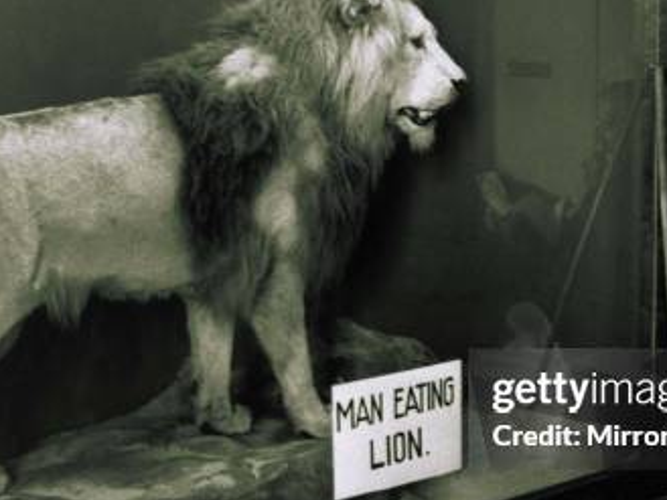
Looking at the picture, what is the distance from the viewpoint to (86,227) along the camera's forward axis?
2.41 m

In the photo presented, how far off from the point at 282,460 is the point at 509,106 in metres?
1.21

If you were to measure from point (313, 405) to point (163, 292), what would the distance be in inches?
20.2

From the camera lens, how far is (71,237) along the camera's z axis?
2392 mm

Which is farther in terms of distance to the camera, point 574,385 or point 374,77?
point 574,385

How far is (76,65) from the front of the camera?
2345 mm

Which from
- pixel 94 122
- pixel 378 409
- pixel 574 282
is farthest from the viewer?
pixel 574 282

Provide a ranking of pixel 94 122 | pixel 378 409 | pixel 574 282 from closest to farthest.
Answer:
pixel 94 122, pixel 378 409, pixel 574 282

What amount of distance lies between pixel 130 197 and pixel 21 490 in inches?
27.4

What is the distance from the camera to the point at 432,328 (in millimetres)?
2969

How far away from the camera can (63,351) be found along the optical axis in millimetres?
2382

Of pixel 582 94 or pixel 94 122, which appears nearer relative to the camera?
pixel 94 122

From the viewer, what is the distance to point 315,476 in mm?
2735

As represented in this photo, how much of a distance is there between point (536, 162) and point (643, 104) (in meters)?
0.46

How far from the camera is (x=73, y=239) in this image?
239 cm

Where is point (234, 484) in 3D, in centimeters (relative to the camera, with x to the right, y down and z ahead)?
(-24, 58, 261)

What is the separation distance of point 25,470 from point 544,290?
1.64 m

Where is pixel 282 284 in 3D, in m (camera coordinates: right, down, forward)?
(-0.13, 0.09, 2.72)

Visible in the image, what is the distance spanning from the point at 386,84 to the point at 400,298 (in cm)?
58

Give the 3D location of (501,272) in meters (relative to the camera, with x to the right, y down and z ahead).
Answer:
(0.50, 0.07, 3.13)

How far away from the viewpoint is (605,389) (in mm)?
3448

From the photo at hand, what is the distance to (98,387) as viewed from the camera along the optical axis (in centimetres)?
243
